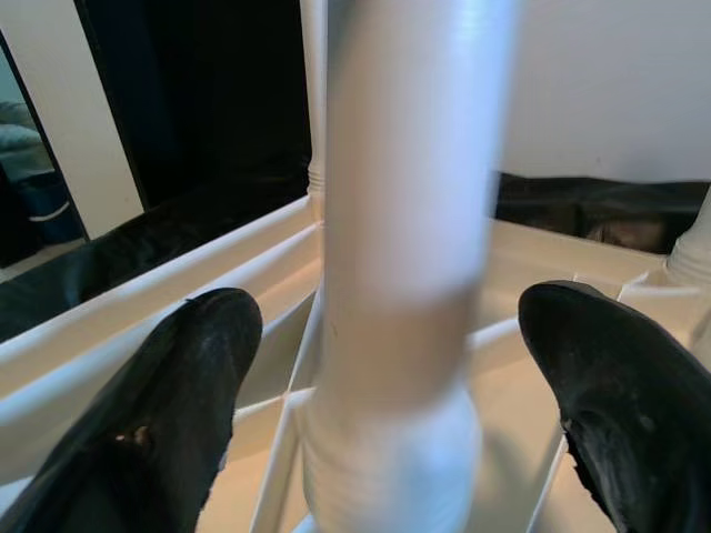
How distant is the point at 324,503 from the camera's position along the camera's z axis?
0.112m

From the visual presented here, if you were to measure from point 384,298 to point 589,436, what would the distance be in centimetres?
4.4

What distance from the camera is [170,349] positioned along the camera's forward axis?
71 mm

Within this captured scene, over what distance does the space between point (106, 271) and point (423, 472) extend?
1.468 feet

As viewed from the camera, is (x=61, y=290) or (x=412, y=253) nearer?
(x=412, y=253)

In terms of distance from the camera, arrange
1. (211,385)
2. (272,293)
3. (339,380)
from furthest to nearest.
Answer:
(272,293) > (339,380) > (211,385)

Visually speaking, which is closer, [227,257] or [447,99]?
[447,99]

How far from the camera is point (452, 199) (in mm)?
90

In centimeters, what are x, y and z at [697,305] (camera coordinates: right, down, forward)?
(24.9, 3.1, 32.2)

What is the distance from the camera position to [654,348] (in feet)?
0.219

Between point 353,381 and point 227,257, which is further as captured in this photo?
point 227,257

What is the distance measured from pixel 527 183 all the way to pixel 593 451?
55.4cm

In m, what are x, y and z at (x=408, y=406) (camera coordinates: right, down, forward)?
(0.012, 0.032, 0.101)

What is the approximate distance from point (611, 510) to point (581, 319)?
31mm

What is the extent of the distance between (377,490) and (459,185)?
0.237 ft

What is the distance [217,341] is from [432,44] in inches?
2.54

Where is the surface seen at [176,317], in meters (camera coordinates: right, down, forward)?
(-0.032, 0.010, 0.082)

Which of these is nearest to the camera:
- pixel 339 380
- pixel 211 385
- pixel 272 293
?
pixel 211 385

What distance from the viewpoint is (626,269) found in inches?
14.48

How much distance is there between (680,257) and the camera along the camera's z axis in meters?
0.359

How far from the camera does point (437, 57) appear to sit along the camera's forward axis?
80 millimetres

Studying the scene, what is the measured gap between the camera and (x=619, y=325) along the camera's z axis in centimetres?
7.3

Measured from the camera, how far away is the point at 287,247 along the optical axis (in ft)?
1.381
